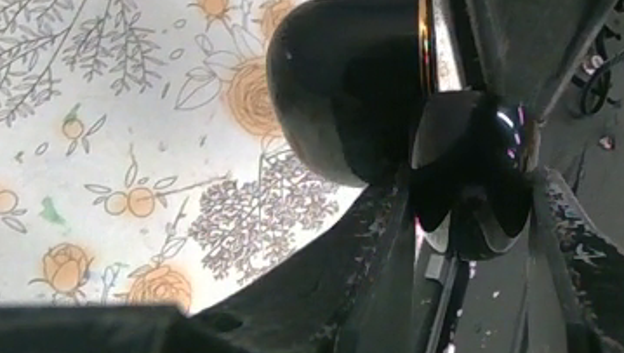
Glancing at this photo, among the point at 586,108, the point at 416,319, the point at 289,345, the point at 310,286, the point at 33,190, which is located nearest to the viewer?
the point at 289,345

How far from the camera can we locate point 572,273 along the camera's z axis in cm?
8.8

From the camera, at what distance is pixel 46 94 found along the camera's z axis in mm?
345

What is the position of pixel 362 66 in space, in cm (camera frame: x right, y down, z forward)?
(0.9, -1.8, 12.4)

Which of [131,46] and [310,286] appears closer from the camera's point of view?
[310,286]

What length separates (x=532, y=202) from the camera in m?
0.12

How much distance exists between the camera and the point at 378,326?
0.299 feet

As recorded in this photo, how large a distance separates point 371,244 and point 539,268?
2.6 centimetres

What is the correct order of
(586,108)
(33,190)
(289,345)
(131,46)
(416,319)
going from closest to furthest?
1. (289,345)
2. (33,190)
3. (131,46)
4. (416,319)
5. (586,108)

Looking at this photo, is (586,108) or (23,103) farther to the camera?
(586,108)

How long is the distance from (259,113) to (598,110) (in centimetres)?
23.4

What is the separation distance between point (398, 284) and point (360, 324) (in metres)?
0.03

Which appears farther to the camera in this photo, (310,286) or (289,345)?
(310,286)

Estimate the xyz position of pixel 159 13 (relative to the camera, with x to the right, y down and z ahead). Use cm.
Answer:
(-7.0, -7.8, 37.0)

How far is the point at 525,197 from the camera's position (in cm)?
12.4

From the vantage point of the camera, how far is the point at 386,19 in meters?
0.12

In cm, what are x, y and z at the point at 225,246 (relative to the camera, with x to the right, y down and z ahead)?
(-3.7, 3.1, 36.4)

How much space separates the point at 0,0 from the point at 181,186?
108 millimetres

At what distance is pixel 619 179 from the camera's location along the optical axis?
0.47 metres

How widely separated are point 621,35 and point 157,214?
1.085 feet

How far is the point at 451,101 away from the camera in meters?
0.12

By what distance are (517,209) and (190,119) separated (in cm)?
26.2

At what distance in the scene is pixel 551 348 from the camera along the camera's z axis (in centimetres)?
9.0
